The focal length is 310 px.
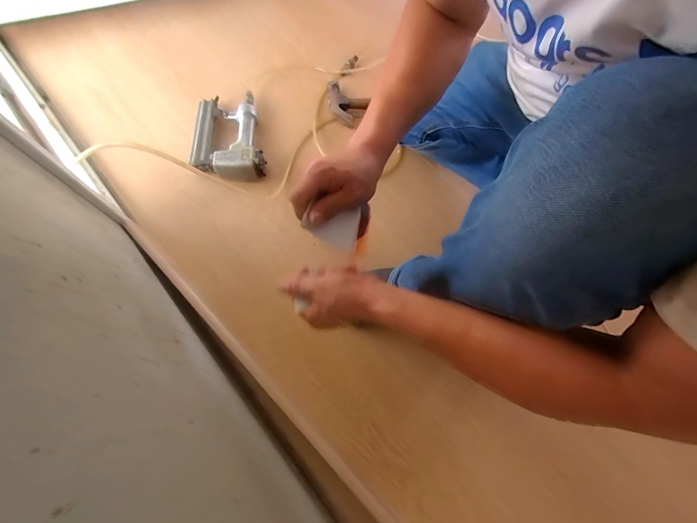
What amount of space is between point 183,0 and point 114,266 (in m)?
1.292

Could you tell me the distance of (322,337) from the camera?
640 millimetres

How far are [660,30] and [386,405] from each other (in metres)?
0.592

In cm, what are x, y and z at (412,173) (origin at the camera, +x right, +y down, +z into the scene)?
(16.4, -22.6, 79.5)

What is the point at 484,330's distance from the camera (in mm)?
303

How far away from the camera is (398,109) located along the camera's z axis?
16.06 inches

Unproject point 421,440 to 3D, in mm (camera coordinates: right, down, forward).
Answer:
(135, 331, 569)

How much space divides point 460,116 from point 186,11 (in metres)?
1.217

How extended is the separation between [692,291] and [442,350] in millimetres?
193

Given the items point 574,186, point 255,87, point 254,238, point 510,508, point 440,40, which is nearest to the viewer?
point 574,186

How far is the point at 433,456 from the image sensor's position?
55.7 centimetres

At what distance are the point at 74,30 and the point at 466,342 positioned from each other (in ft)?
4.980

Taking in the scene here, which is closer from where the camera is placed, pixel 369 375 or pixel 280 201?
pixel 369 375

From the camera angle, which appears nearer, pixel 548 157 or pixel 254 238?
pixel 548 157

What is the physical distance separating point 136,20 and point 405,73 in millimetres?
1210

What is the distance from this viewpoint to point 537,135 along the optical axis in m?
0.177

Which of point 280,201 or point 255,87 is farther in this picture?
point 255,87

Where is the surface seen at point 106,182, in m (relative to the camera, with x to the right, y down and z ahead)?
(-0.580, -0.189, 0.736)

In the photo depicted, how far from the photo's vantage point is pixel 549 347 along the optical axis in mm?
272

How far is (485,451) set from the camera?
560 mm

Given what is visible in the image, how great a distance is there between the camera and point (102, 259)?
16.06 inches

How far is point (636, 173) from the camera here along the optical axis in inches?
5.55

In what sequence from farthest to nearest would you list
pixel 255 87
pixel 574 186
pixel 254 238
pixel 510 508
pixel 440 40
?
pixel 255 87 > pixel 254 238 > pixel 510 508 > pixel 440 40 > pixel 574 186
